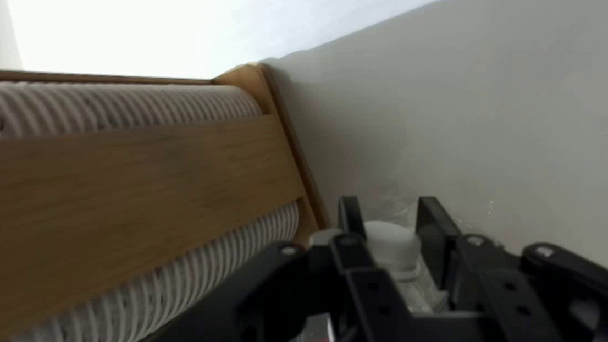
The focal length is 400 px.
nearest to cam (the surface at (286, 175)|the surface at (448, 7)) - The surface at (448, 7)
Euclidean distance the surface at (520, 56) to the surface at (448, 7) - 8 centimeters
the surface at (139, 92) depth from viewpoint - 31 centimeters
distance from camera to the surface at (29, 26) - 65 centimeters
